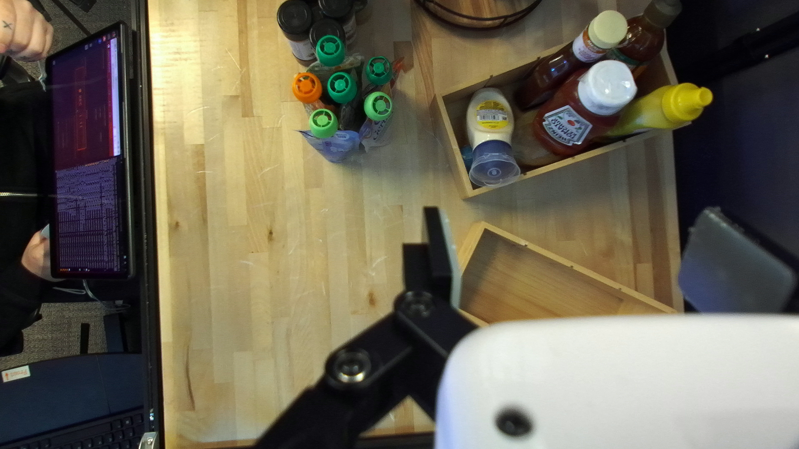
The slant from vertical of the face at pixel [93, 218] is 60 deg.
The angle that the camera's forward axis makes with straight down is 3 deg.
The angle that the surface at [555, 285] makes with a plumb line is 89 deg.
